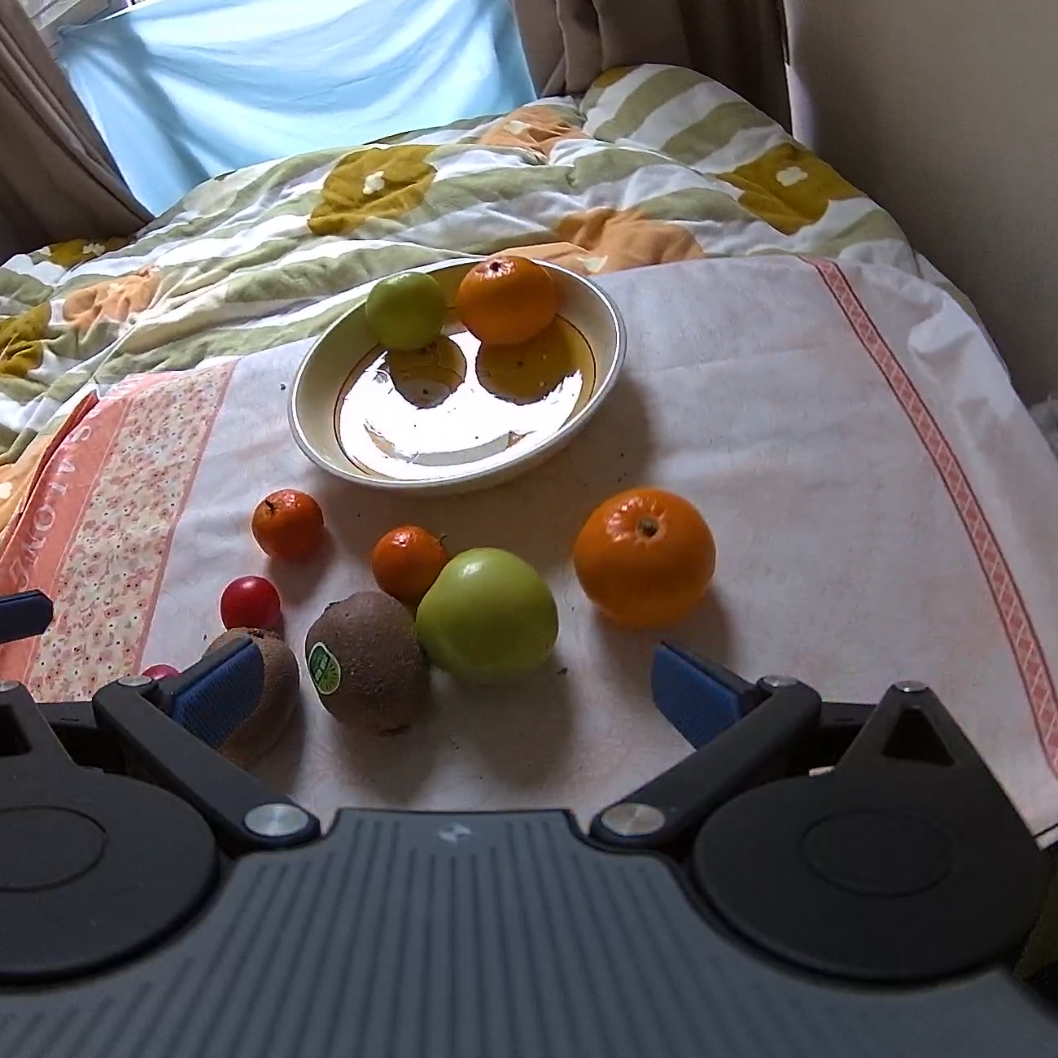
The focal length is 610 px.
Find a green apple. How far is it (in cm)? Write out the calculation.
Position in the image: (486, 622)
Edge pixels: (434, 582), (546, 657)
Size in pixels = √((546 - 434)² + (657 - 582)²) = 135 px
True size ≈ 5.4 cm
Distance from the camera = focal length · true size / size in pixels = 610 · 5.4 / 135 = 24.4 cm
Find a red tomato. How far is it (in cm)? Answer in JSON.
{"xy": [251, 604], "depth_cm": 28.9}
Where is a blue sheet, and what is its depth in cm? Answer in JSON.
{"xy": [192, 89], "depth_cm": 125.6}
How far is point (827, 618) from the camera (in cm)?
22.6
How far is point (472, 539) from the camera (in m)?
0.305
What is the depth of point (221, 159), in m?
1.424
